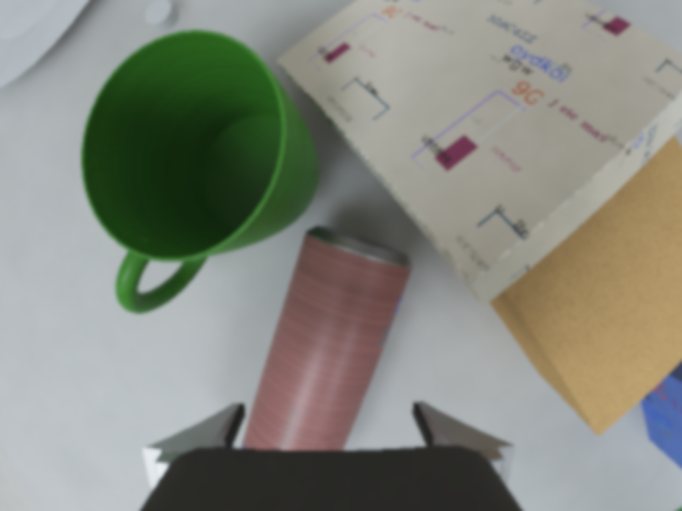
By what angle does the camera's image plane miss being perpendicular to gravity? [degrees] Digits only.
8
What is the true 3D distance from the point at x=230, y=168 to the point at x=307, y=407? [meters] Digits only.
0.133
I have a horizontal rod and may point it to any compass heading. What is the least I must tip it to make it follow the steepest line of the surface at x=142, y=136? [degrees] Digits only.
88
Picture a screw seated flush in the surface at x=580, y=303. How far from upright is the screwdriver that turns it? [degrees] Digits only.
0
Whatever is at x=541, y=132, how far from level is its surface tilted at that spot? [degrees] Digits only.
34
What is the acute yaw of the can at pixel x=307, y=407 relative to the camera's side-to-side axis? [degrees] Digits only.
72
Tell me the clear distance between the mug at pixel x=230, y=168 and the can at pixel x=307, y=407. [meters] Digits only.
0.008
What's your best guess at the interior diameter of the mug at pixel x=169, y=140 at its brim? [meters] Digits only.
0.078
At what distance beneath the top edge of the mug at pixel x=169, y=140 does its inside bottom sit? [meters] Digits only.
0.095
